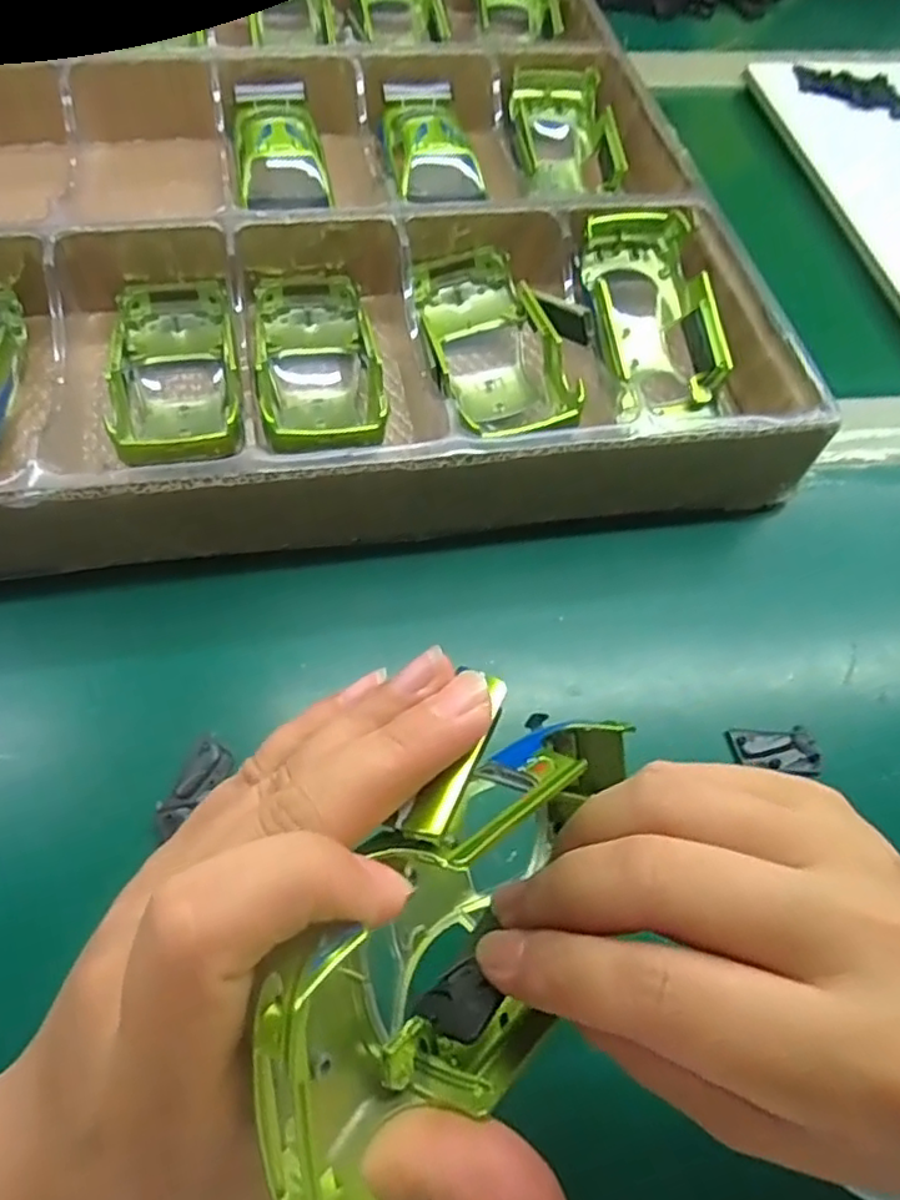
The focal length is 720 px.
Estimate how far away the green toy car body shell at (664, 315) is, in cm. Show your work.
Opposite edges: (623, 211), (686, 415)
Physical size ≈ 10.7 cm
Size in pixels = √((686 − 623)² + (415 − 211)²) = 214 px
Distance from the camera = focal length × physical size / size in pixels = 720 × 10.7 / 214 = 36.0 cm
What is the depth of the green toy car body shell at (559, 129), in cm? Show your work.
Opposite edges: (566, 68), (566, 193)
Physical size ≈ 7.5 cm
Size in pixels = 193 − 68 = 125 px
Distance from the camera = focal length × physical size / size in pixels = 720 × 7.5 / 125 = 43.2 cm
